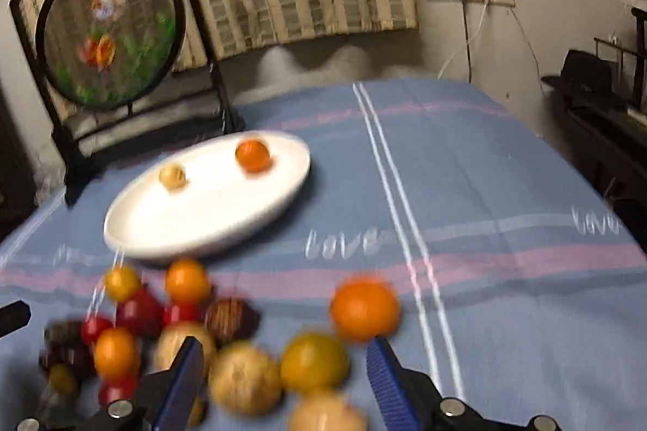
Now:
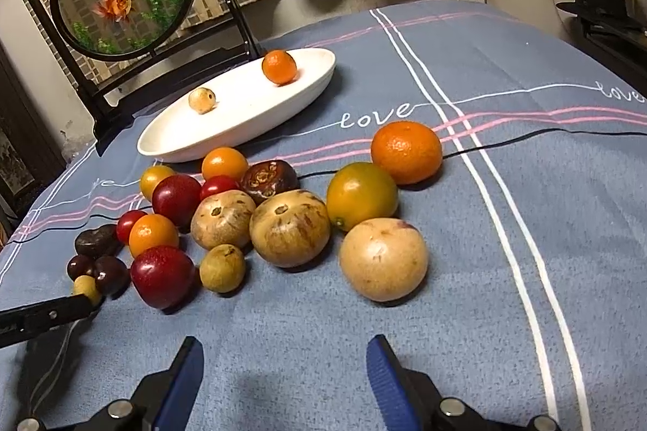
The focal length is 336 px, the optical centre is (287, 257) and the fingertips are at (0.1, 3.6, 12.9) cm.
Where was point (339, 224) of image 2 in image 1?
[291, 390]
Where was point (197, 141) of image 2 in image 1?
[163, 245]
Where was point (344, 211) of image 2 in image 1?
[297, 381]
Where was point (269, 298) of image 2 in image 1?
out of view
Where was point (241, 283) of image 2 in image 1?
[200, 421]
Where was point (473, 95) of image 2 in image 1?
[443, 224]
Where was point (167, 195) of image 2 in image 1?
[131, 316]
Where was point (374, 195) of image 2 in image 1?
[325, 369]
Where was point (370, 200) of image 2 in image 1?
[322, 374]
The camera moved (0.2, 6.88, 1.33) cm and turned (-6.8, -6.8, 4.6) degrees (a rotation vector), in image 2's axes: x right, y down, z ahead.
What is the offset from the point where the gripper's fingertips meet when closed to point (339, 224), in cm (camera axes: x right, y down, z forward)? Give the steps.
Same point in image 1: (291, 390)
Lens distortion: small
Without the rotation = (291, 390) rotated by (6.8, 6.8, -4.6) degrees = (339, 345)
Parallax in y = 345 - 224 = 121 px
Pixels from centre = 345 - 257 = 88 px
Depth = (focal length * move down - pixels from centre * move ahead) / parallax = (336 * 6.88 - 88 * 1.33) / 121 = (2311.68 - 117.04) / 121 = 2194.64 / 121 = 18.1 cm
Right of the camera = (x - centre x) * depth / focal length = (339 - 287) * 18.1 / 336 = 2.8 cm
Down from the camera = (y - centre y) * depth / focal length = (224 - 257) * 18.1 / 336 = -1.8 cm
From the fingertips = (right, down, depth) - fingertips = (2.8, -1.8, 18.1) - (0.1, 3.6, 12.9) = (2.7, -5.4, 5.2) cm
If I closed now, would that point be between the fingertips? no
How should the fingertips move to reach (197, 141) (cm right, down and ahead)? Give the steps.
Same point in image 1: (163, 245)
Lens distortion: too large to triangulate
Estimated depth ≈ 27.4 cm
Right of the camera ≈ -7.9 cm
Down from the camera ≈ -10.1 cm
From the fingertips = (right, down, depth) - fingertips = (-7.9, -10.1, 27.4) - (0.1, 3.6, 12.9) = (-8.0, -13.7, 14.5) cm
If I closed now, would that point be between the fingertips? no
